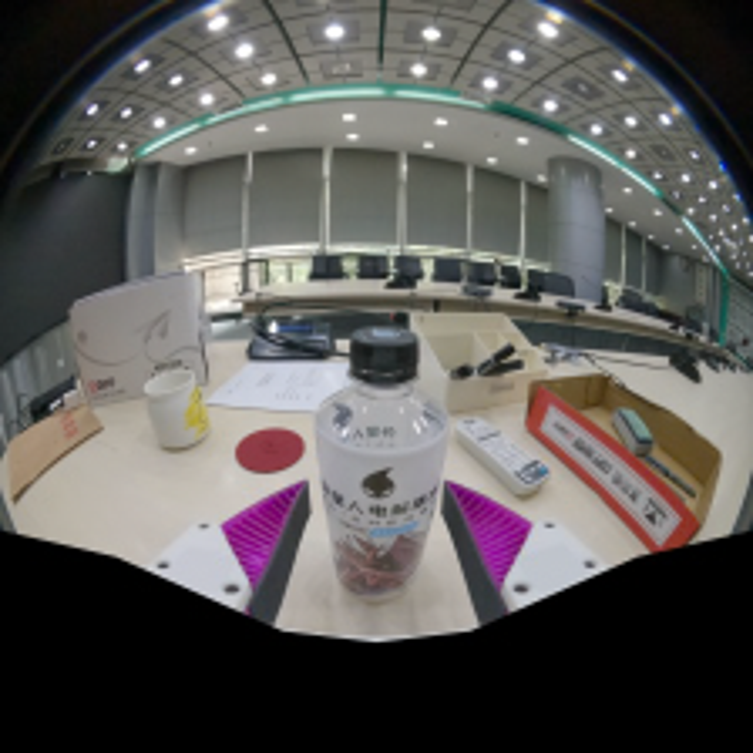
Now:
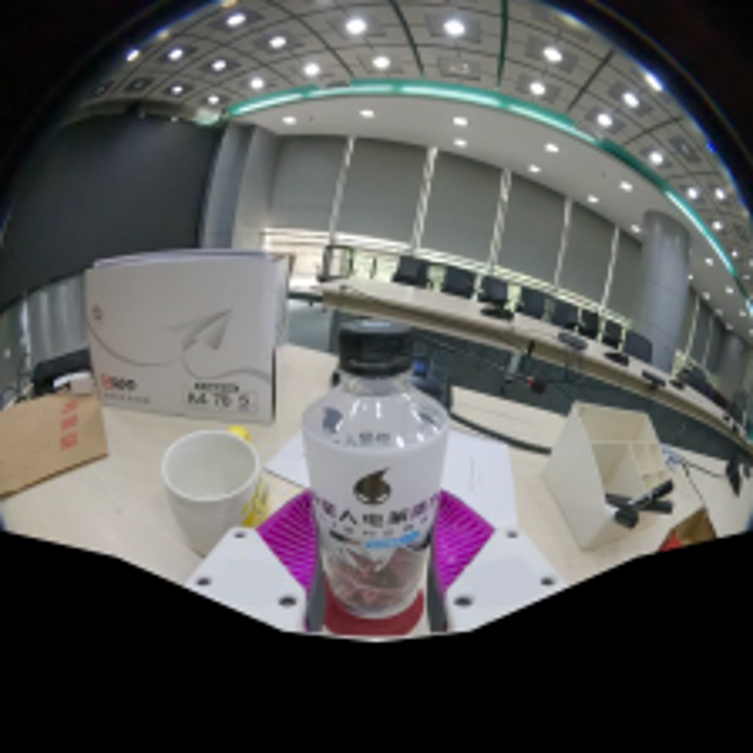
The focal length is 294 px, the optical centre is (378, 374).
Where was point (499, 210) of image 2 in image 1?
[400, 191]
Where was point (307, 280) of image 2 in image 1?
[229, 298]
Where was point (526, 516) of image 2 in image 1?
hidden
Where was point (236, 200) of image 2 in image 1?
[153, 238]
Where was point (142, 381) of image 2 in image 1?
[119, 376]
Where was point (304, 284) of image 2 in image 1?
[227, 302]
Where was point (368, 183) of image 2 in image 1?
[271, 194]
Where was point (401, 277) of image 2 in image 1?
[317, 275]
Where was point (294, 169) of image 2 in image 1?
[200, 196]
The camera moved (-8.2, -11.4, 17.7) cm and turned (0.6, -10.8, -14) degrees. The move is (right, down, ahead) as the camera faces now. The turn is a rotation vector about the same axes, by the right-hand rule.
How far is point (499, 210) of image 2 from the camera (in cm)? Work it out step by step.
Same point in image 1: (400, 191)
Lens distortion: too large to triangulate
Depth ~ 418.3 cm
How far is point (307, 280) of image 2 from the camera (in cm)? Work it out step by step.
Same point in image 1: (229, 298)
Lens distortion: too large to triangulate
Depth ~ 482.4 cm
